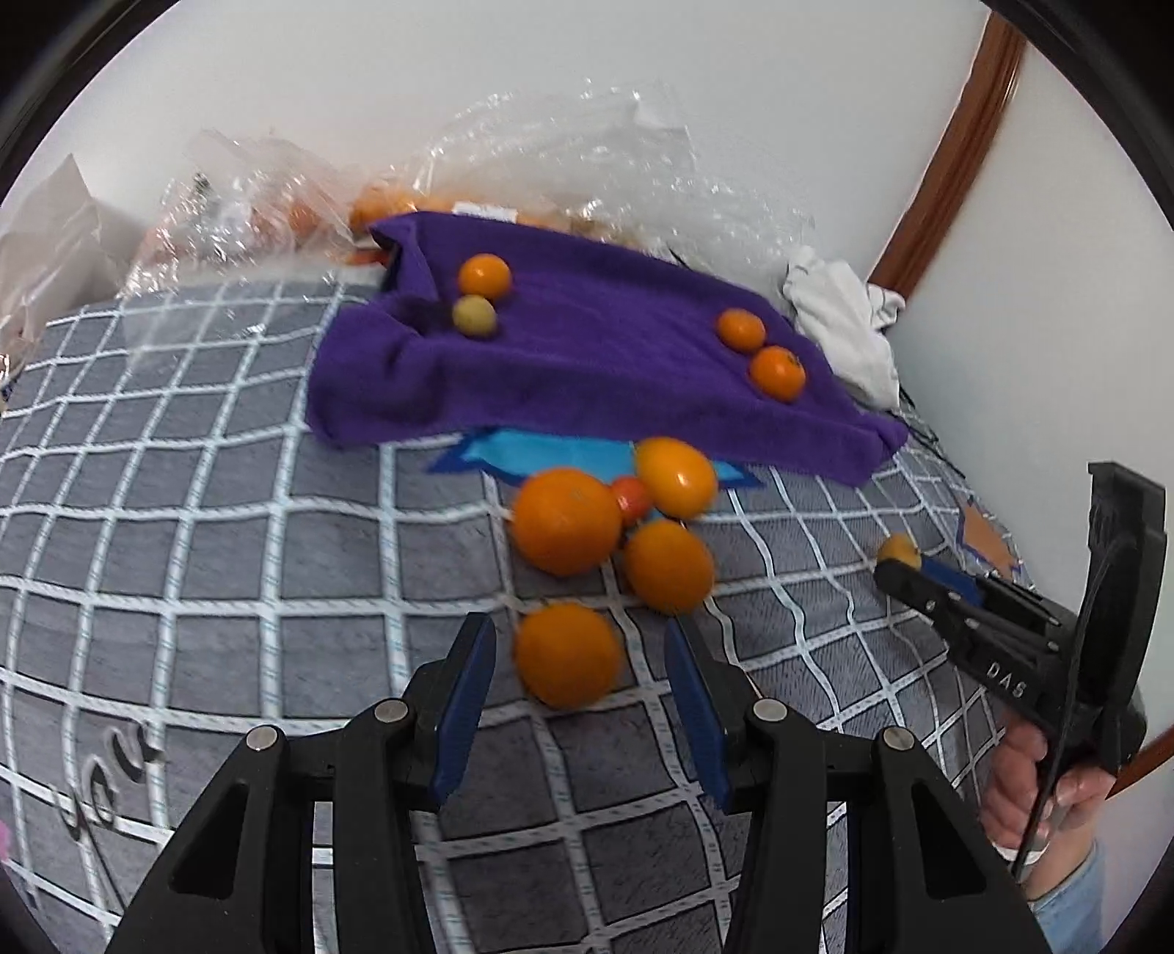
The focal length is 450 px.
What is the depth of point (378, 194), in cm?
30.6
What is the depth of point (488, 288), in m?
0.249
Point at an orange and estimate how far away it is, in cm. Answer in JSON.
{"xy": [569, 654], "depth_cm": 12.2}
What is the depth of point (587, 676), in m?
0.122
